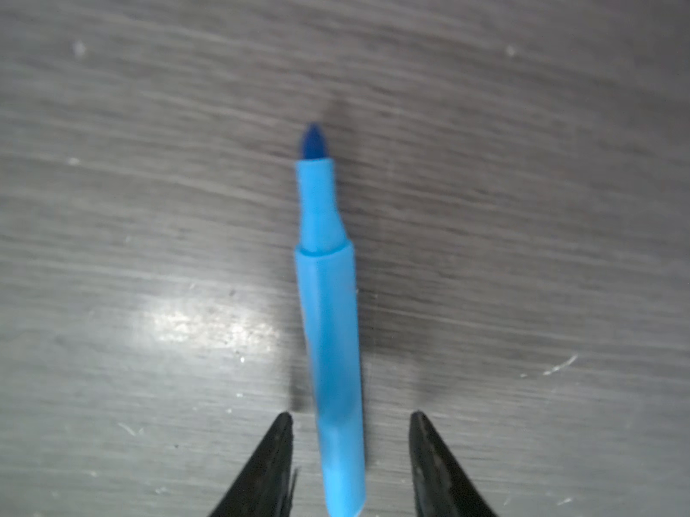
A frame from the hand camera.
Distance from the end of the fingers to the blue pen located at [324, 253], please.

58 millimetres

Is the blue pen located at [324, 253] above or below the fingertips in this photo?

above

